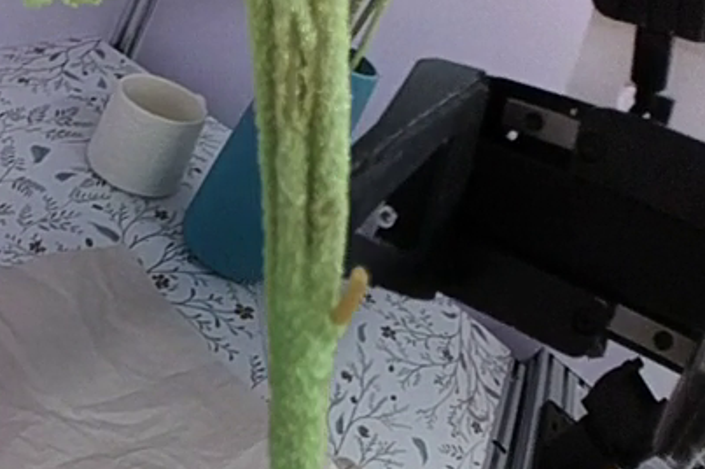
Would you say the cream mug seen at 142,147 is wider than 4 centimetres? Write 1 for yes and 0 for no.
1
